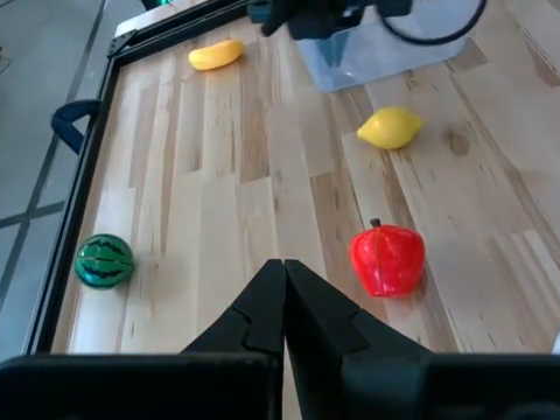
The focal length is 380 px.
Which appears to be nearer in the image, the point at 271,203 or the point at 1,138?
the point at 271,203

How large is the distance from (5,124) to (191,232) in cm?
319.6

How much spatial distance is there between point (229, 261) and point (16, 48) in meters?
4.432

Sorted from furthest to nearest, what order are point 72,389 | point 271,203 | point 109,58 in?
point 109,58 > point 271,203 > point 72,389

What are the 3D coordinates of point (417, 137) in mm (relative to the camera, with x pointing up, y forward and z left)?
(77, 410, -144)

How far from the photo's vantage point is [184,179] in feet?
1.593

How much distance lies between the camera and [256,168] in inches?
18.00

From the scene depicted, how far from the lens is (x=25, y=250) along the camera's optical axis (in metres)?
1.922

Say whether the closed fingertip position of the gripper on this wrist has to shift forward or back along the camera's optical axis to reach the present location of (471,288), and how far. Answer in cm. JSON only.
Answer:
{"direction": "forward", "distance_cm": 20.3}

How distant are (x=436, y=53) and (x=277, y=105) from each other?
0.659ft

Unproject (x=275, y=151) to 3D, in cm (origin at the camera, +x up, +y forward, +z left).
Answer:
(7.2, 46.3, 0.6)

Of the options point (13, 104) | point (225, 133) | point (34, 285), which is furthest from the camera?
point (13, 104)

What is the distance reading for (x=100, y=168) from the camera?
1.822ft

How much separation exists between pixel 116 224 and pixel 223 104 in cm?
22.7

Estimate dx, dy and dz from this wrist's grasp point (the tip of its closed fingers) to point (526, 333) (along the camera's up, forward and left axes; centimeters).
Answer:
(-7.0, 17.6, -17.8)

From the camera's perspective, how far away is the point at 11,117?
2825mm

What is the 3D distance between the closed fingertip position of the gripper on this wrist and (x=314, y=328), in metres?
0.037

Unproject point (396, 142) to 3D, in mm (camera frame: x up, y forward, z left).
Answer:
(69, 395, -118)

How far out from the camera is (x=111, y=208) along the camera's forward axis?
501 mm

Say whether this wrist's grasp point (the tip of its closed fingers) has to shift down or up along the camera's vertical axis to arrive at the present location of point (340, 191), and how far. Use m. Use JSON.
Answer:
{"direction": "up", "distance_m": 0.039}

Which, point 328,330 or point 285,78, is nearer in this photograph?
point 328,330

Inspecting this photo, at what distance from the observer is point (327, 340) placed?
65 millimetres

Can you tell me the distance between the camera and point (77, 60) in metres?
3.004

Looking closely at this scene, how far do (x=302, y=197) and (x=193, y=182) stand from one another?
15.2 cm

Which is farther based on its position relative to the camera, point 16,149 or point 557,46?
point 16,149

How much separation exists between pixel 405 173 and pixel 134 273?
0.316 m

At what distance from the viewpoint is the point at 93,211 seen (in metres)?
0.508
